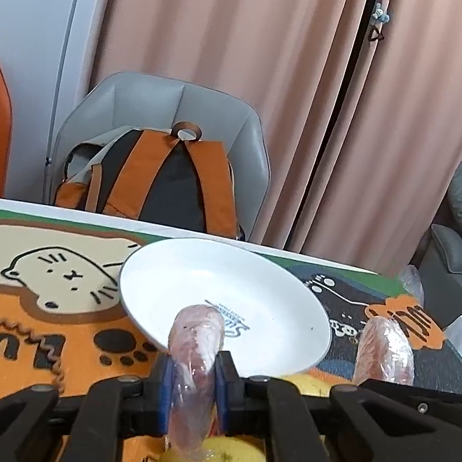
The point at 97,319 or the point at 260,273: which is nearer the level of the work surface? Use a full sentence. Of the point at 97,319 and the point at 260,273, the point at 97,319 is lower.
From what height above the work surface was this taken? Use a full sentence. The lens's height over the work surface is 24cm.
